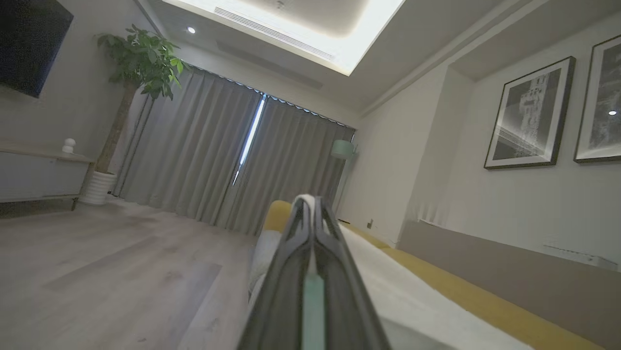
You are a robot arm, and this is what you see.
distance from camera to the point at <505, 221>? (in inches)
50.9
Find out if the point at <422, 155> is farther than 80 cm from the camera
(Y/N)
Y
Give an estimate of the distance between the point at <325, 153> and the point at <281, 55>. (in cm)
145.9
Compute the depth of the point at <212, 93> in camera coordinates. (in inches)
131.9
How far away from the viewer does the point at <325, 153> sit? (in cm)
365.3
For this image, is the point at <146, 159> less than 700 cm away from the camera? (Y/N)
Y
